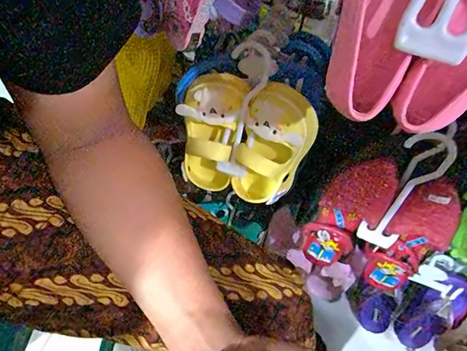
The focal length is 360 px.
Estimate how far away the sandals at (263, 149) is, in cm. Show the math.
Edges: (176, 112), (316, 113)
Real size ≈ 17.6 cm
Size in pixels = sqrt((316 - 176)^2 + (113 - 112)^2) = 140 px
Depth = focal length * real size / size in pixels = 360 * 17.6 / 140 = 45.3 cm
